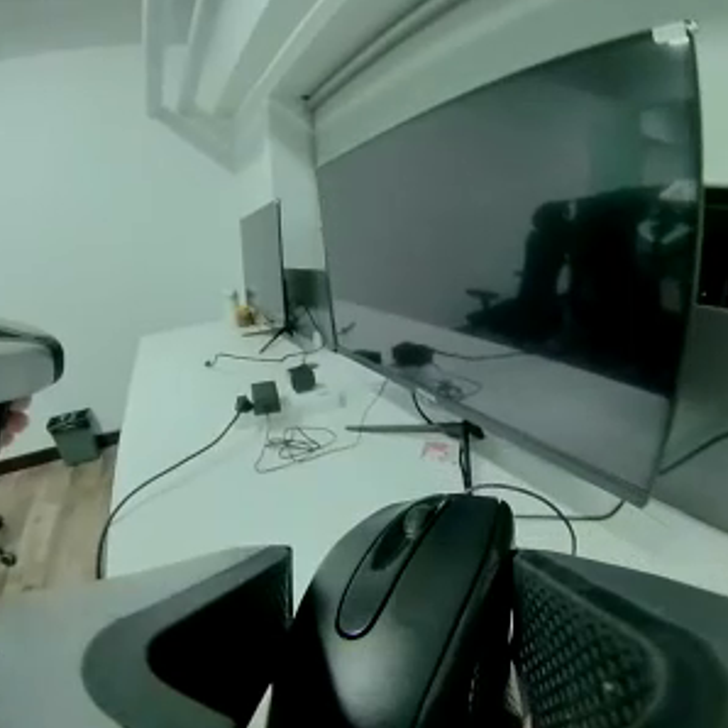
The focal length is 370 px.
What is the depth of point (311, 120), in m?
1.533
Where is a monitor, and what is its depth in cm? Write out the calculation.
Location: (257, 228)
Edge pixels: (259, 209), (267, 321)
Size in pixels = sqrt((267 - 259)**2 + (321 - 209)**2) = 112 px
True size ~ 38.4 cm
Distance = focal length * true size / size in pixels = 370 * 38.4 / 112 = 126.9 cm
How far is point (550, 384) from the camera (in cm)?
33.1
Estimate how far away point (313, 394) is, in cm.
75.4
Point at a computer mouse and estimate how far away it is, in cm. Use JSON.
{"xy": [377, 619], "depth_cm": 7.1}
